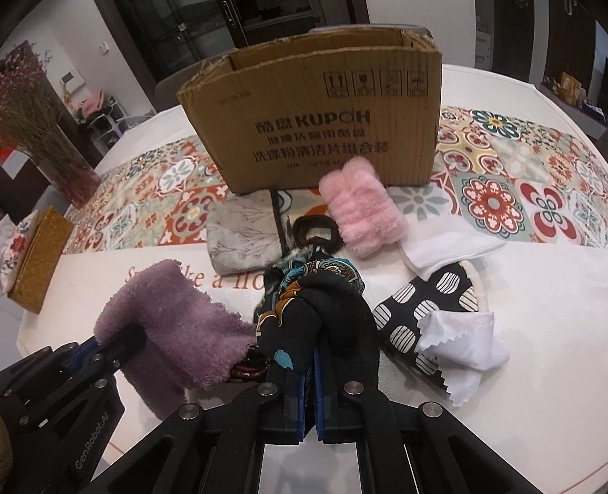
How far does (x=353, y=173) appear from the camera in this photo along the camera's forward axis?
0.200m

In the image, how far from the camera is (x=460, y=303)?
134 mm

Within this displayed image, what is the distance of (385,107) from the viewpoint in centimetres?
18.3

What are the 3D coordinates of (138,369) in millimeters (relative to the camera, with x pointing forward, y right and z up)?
(135, -117, -82)

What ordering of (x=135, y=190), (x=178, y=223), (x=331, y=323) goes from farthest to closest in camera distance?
(x=135, y=190)
(x=178, y=223)
(x=331, y=323)

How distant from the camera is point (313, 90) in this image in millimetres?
181

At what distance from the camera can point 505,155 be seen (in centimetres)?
26.0

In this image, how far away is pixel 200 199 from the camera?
1.097 ft

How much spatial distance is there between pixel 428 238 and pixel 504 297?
0.091 metres

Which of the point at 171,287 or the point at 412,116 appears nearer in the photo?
the point at 171,287

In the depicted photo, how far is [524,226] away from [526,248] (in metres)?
0.030

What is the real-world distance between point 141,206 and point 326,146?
1.129ft

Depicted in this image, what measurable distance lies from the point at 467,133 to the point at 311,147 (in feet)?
0.842

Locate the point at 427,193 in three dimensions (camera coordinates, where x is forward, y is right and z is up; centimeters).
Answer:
(25.0, 13.3, 6.0)

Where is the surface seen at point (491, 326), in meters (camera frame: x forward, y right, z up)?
(0.111, 0.107, -0.042)

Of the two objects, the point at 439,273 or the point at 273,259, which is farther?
the point at 273,259

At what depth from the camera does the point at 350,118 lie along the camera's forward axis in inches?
7.84

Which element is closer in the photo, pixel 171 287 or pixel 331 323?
pixel 331 323

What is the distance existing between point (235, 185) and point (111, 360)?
9.24 inches

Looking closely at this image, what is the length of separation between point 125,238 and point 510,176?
1.881 feet

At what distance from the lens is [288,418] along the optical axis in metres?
0.067

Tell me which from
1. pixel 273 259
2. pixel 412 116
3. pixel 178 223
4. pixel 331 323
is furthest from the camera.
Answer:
pixel 178 223

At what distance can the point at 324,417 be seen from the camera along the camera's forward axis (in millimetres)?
65
